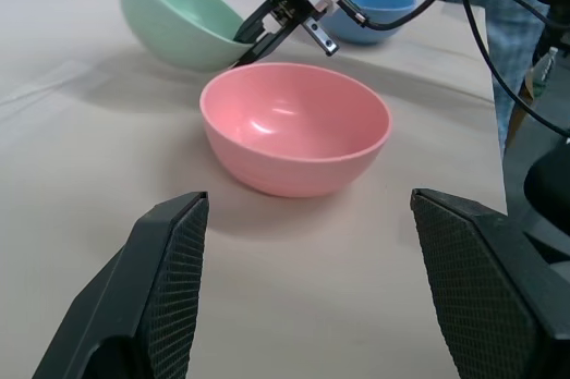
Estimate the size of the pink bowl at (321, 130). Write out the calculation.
Real size ≈ 12.0 cm
Edge pixels: (206, 130), (389, 130)
Size in the image = 389 - 206 = 183 px
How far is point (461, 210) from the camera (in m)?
0.082
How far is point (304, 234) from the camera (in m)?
0.268
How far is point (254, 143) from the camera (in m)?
0.336
